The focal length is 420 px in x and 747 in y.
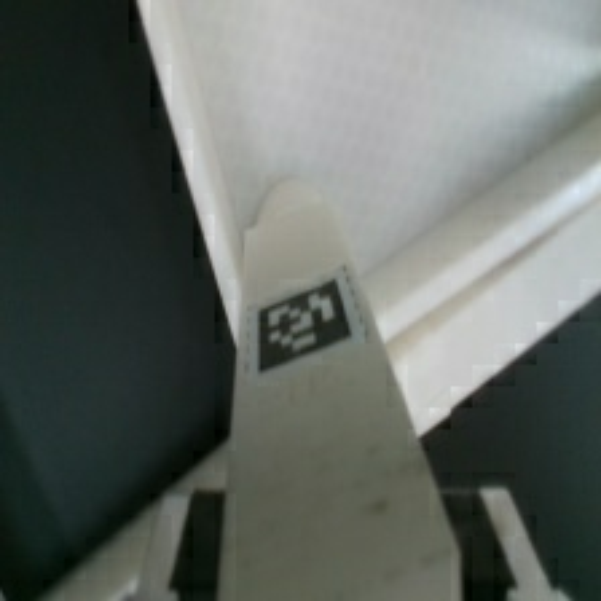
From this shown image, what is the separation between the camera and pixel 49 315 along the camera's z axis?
0.590ft

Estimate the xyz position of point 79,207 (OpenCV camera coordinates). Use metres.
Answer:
(-0.092, -0.020, 0.173)

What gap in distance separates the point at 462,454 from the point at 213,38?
15.5 centimetres

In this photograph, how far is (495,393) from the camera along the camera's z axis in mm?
201

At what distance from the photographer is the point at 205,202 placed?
0.13 metres

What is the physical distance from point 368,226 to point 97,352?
0.396 feet

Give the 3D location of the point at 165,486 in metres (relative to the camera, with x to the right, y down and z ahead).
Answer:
(-0.065, 0.050, 0.197)

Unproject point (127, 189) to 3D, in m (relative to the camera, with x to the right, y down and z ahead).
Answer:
(-0.072, -0.024, 0.173)

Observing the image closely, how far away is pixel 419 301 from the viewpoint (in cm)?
16.5

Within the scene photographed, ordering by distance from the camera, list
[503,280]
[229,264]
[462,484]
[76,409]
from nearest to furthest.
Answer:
[229,264], [503,280], [76,409], [462,484]

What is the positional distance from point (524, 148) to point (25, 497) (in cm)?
23.6

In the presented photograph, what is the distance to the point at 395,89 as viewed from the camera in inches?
6.75

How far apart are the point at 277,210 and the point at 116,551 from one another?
109 mm

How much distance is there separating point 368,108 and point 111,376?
0.13m

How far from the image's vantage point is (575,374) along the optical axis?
0.664 ft

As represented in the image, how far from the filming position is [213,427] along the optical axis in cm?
19.4

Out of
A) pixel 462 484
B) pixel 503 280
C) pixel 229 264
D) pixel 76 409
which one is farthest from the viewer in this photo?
pixel 462 484

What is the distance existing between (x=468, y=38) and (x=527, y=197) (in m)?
0.04

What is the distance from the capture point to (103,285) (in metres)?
0.18

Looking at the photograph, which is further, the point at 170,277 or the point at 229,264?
the point at 170,277

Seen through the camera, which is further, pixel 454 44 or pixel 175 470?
pixel 175 470

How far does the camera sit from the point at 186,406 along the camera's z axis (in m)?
0.19

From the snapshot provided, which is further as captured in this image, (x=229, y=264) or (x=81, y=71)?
(x=81, y=71)
